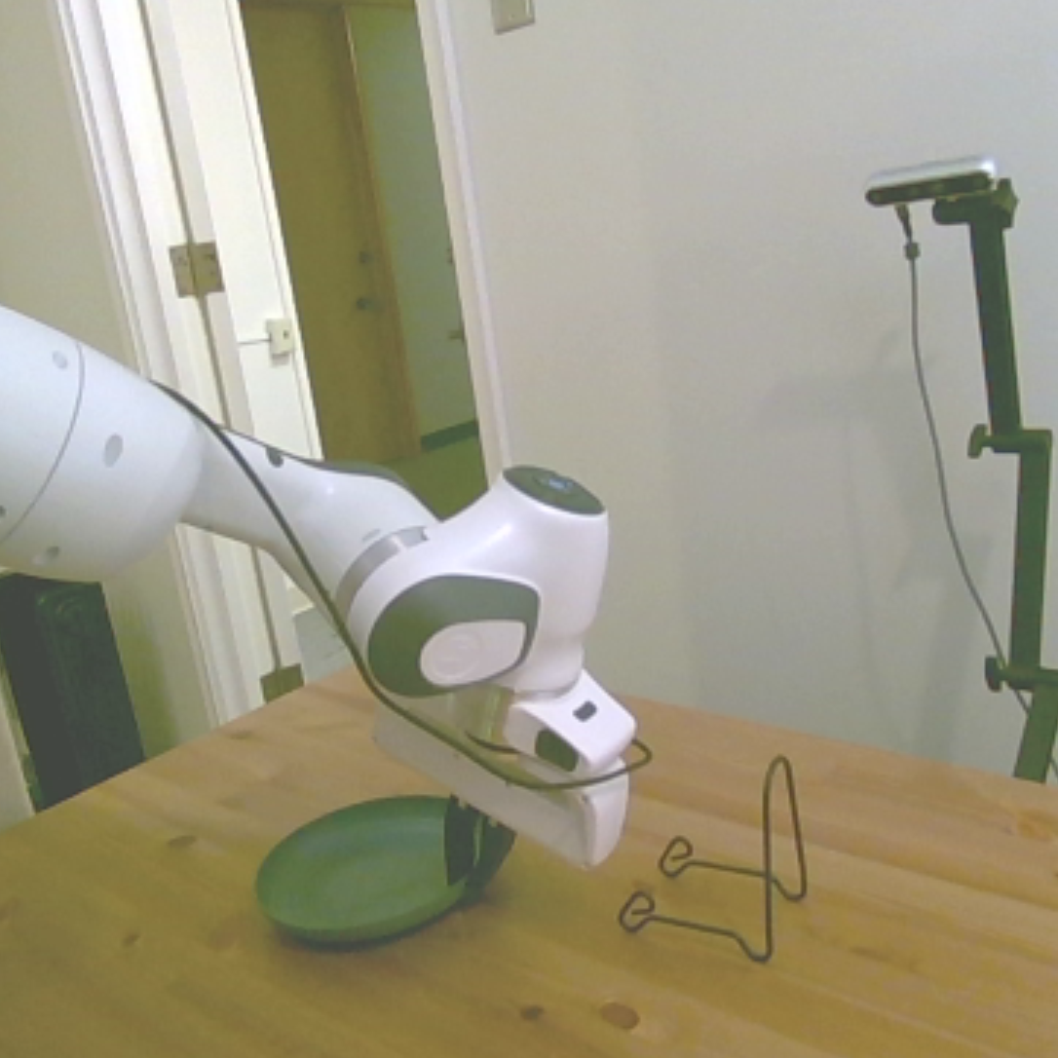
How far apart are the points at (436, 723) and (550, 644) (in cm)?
13.7
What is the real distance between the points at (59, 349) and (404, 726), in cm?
41.4
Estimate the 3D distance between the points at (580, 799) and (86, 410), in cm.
41.4
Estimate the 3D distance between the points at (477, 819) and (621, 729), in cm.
14.3
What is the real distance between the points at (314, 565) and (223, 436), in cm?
10.2
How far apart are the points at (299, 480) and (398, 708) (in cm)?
20.6
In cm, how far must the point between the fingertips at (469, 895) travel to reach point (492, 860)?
5.9
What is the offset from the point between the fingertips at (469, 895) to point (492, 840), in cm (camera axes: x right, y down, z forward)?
2.0, -5.5, -4.5
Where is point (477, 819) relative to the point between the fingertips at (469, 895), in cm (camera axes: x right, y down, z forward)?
0.9, -6.7, -3.8
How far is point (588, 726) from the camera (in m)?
0.756
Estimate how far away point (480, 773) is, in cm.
80.5
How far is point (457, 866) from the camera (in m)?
0.853
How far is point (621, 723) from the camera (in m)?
0.773
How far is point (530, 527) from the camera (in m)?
0.690
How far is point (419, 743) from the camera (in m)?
0.829
